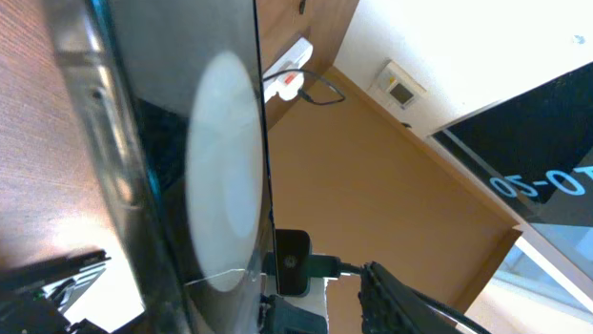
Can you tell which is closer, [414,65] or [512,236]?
[414,65]

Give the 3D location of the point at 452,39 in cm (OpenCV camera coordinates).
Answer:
(30.5, -24.9, 59.9)

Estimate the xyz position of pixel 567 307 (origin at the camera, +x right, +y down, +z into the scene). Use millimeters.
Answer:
(889, 461, 994)

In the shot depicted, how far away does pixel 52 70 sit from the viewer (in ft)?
0.69

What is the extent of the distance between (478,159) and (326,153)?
0.43 metres

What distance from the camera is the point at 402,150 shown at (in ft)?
3.22

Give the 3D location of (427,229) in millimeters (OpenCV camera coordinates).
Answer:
(401, 191, 938)

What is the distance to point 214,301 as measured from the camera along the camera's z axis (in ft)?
0.25

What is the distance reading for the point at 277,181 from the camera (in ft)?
3.07

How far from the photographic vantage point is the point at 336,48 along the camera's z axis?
34.42 inches

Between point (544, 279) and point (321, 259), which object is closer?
point (321, 259)

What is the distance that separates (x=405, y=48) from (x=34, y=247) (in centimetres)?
75.7

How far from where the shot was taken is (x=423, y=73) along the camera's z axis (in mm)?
737

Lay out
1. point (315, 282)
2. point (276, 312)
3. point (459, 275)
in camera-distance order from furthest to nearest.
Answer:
point (459, 275) > point (315, 282) > point (276, 312)

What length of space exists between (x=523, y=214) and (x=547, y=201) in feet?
0.46

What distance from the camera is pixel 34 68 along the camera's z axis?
199mm

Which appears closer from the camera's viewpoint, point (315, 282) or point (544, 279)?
point (315, 282)

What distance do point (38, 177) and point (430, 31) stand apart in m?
0.68

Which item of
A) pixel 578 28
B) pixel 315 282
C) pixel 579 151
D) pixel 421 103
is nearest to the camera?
pixel 315 282

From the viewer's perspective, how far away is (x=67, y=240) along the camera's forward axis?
397mm

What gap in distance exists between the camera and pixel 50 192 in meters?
0.30

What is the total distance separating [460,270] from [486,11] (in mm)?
726

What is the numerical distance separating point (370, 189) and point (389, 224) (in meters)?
0.12
